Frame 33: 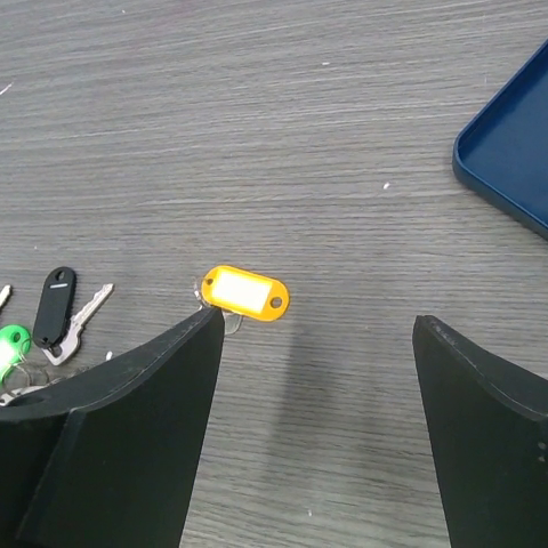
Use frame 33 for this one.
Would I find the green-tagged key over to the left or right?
left
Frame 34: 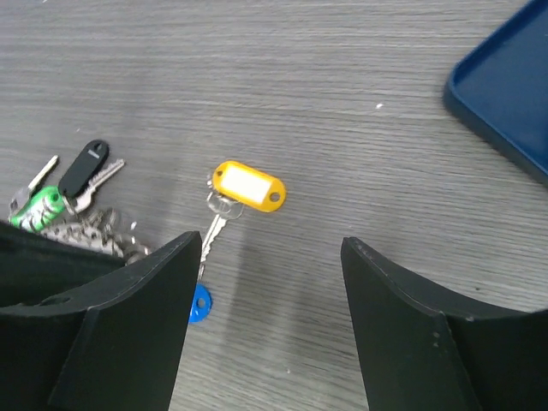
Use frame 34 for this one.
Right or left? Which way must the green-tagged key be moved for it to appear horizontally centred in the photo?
right
